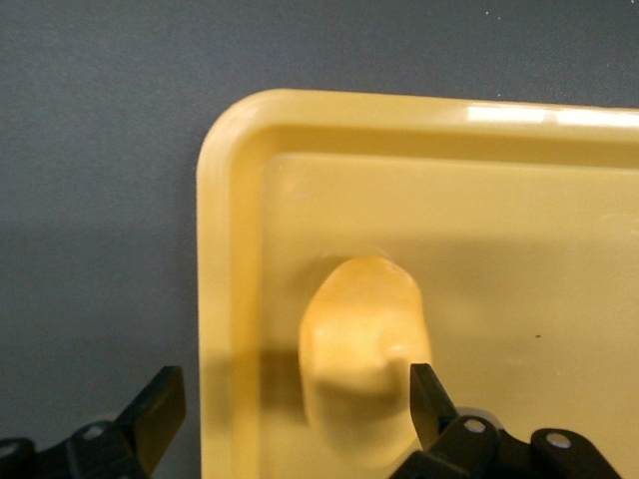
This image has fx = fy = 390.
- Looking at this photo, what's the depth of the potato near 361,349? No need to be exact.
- 165 millimeters
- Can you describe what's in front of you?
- A glossy yellow tray with a rounded corner lies on a dark grey surface. A smooth, yellowish, potato-shaped object rests in it, and my black gripper fingers reach in from the bottom of the view.
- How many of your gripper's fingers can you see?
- Two fingers
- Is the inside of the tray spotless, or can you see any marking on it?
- It isn't spotless, as there's a tiny dark speck on it to the right of the rounded object.
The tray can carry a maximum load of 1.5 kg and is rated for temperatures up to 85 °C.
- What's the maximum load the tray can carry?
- 1.5 kg
